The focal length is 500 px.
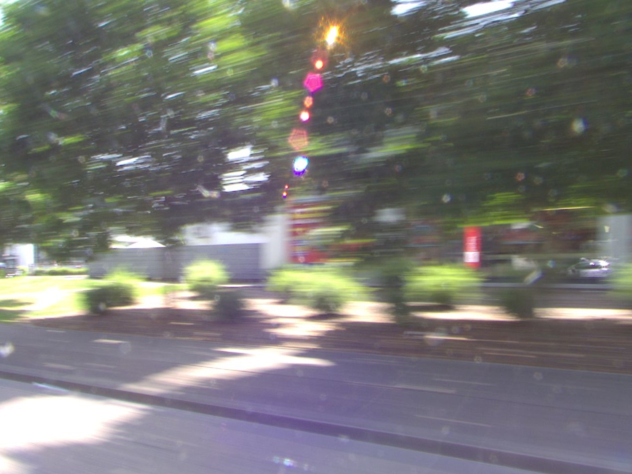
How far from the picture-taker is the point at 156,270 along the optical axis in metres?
23.2

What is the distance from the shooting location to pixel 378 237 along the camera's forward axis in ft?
32.8

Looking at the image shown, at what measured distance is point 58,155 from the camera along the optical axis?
1009 cm

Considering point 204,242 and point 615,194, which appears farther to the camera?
point 204,242

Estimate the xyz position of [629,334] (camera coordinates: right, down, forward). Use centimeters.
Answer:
(514, 157, 894)

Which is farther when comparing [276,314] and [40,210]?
[40,210]

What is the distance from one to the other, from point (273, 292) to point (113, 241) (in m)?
5.31

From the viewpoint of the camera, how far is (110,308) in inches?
491

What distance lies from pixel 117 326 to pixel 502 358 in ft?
25.7

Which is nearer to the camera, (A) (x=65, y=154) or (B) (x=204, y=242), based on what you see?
(A) (x=65, y=154)

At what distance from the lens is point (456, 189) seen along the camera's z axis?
541cm

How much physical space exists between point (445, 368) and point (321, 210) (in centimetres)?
362

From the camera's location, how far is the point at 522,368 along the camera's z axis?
6.79 m

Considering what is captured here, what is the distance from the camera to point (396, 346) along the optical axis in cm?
823

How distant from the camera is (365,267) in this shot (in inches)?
421

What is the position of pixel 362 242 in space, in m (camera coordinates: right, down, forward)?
(0.95, 0.11, 10.74)

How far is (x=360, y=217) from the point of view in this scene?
9.20m

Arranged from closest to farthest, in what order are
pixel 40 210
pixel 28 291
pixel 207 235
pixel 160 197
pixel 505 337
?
pixel 505 337, pixel 160 197, pixel 40 210, pixel 28 291, pixel 207 235

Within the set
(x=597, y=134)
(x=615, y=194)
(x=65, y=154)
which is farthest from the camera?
(x=65, y=154)

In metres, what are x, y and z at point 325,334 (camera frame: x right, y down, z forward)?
(0.15, 1.76, 9.41)

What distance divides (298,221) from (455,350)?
1231 cm

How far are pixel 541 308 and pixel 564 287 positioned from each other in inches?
256

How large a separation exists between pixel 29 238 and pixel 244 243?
457 inches
